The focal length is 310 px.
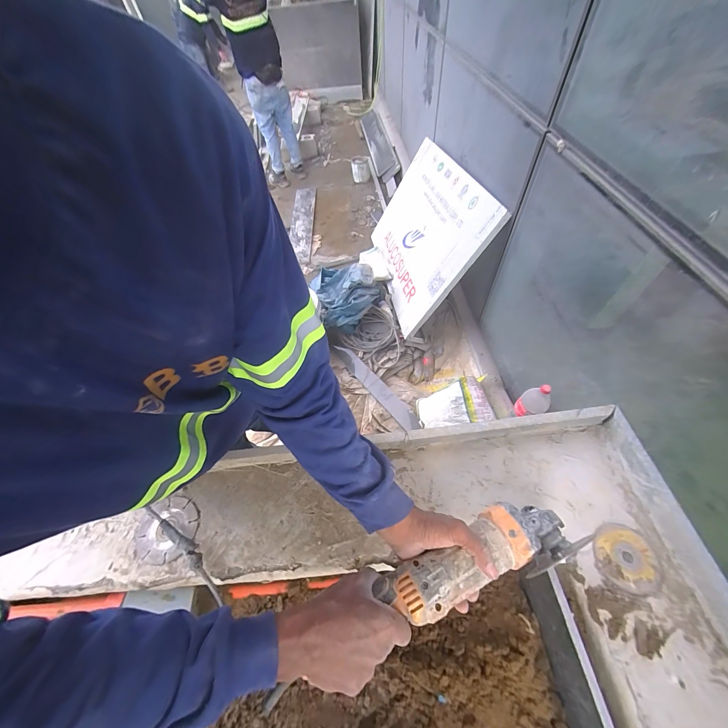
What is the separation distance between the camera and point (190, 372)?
0.885 ft

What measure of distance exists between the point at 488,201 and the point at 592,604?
1.286 metres

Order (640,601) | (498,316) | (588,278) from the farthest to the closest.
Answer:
1. (498,316)
2. (588,278)
3. (640,601)

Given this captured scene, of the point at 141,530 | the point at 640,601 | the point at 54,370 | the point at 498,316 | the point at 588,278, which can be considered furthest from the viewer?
the point at 498,316

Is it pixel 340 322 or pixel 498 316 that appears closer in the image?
pixel 340 322

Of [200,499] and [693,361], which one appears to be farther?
[693,361]

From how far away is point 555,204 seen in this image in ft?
3.910

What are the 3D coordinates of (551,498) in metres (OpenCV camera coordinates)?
(0.310, 0.222, 0.506)

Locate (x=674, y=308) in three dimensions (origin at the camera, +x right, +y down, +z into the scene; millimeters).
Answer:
(1476, -266, 1454)

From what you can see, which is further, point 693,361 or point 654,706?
point 693,361

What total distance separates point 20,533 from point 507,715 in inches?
23.76

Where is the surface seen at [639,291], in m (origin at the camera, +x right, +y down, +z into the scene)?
(1.221, -0.320, 1.352)

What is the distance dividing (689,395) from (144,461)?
1.788m

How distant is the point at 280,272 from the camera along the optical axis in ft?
0.926

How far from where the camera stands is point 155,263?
181 millimetres

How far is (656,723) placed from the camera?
14.05 inches

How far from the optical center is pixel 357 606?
0.334 meters

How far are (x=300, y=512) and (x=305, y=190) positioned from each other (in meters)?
2.583

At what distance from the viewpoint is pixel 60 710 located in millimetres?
224

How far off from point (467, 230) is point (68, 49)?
136.8 centimetres

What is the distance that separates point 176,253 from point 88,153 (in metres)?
0.057

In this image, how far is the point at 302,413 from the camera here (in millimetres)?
378

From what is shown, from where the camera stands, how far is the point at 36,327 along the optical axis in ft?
0.508
